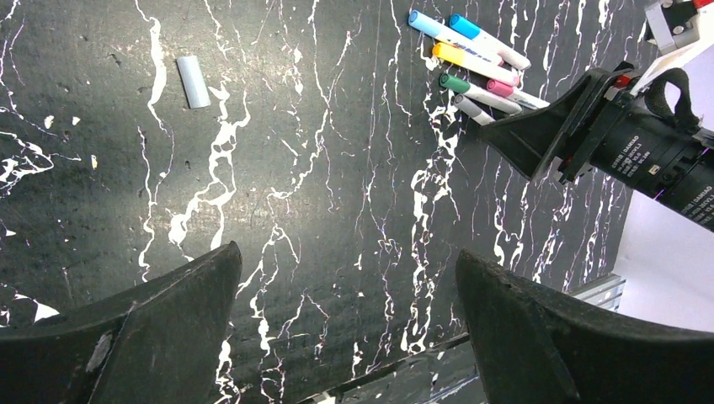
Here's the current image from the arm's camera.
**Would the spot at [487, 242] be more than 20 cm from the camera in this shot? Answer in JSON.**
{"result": true}

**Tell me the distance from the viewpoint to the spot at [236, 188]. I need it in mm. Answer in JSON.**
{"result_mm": 259}

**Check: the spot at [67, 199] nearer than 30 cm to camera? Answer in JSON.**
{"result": true}

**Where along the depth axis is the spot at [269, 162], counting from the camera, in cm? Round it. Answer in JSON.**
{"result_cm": 27}

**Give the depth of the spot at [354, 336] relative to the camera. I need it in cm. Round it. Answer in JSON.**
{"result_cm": 36}

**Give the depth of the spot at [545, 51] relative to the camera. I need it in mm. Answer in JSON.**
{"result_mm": 413}

